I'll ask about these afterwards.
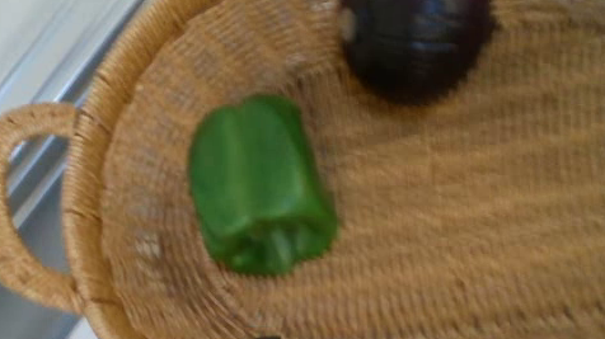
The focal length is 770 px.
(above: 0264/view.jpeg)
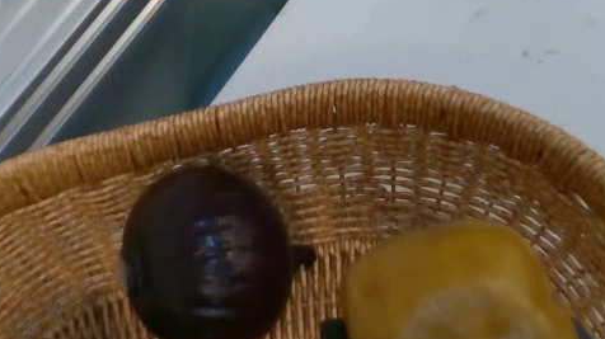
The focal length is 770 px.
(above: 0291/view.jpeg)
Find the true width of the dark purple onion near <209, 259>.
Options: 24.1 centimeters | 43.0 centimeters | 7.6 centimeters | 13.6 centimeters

7.6 centimeters

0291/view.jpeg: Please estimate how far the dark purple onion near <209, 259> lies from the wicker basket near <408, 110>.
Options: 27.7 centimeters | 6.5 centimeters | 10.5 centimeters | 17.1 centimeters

10.5 centimeters

